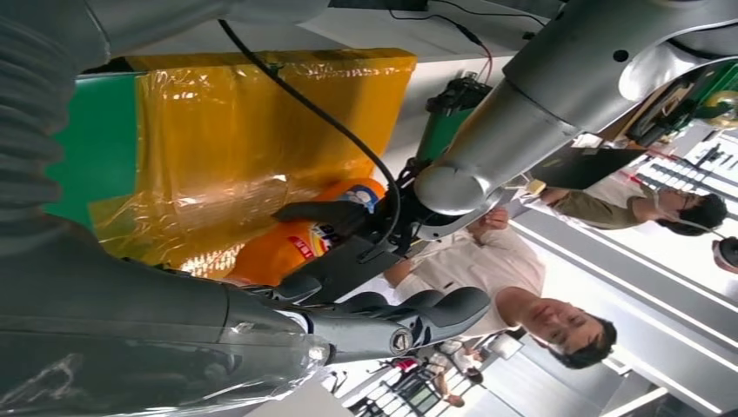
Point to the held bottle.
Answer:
[305, 239]

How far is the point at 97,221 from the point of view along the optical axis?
0.31 metres

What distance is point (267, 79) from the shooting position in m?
0.35

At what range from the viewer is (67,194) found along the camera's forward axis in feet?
0.94
